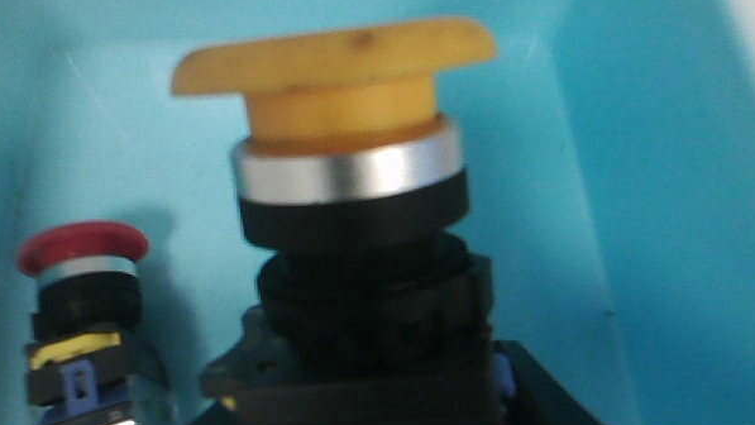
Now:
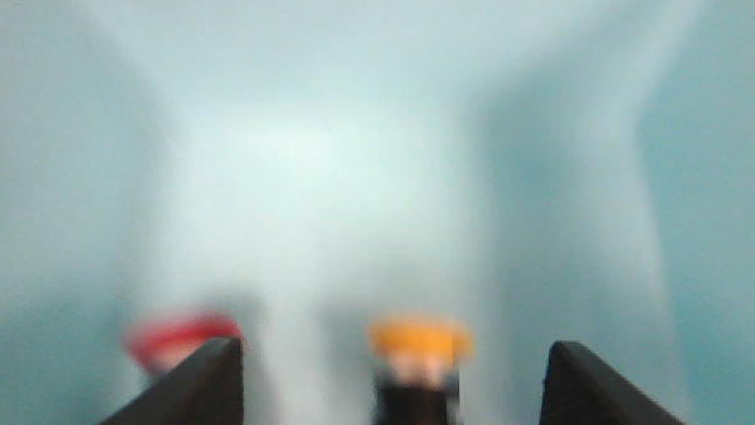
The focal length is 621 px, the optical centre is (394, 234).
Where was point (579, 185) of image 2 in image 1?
[506, 102]
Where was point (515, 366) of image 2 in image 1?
hidden
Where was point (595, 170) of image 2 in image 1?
[521, 87]
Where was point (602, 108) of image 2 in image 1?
[528, 25]
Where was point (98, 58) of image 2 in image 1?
out of view
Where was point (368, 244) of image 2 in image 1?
hidden
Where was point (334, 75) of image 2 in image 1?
out of view
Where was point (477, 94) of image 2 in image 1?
[403, 10]
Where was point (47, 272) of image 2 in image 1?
out of view
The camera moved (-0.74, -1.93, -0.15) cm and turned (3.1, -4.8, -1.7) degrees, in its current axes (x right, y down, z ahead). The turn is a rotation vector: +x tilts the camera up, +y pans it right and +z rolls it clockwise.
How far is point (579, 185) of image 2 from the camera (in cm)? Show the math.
Match in image 1: (506, 102)
Lens distortion: small
Corrected for the turn = (506, 102) rotated by (-3.1, 4.8, 1.7) degrees = (563, 139)
Parallax in y = 139 − 185 = -46 px
Pixels from centre = 139 − 234 = -95 px
Depth = (focal length × move down − pixels from centre × move ahead) ÷ parallax = (621 × (-1.93) − (-95) × (-0.15)) ÷ (-46) = (-1198.53 − 14.25) ÷ (-46) = -1212.78 ÷ (-46) = 26.4 cm
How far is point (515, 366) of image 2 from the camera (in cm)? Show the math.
Match in image 1: hidden, so can't triangulate
Depth ≈ 24.1 cm
